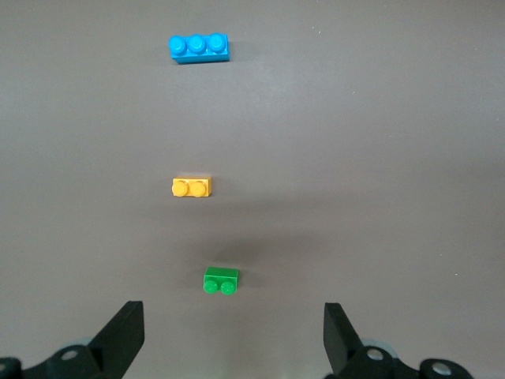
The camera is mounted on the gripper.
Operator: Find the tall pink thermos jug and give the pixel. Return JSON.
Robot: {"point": null}
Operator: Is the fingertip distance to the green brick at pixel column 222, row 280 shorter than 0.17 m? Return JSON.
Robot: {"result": false}
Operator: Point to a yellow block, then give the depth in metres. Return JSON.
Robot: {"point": [192, 186], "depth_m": 0.534}
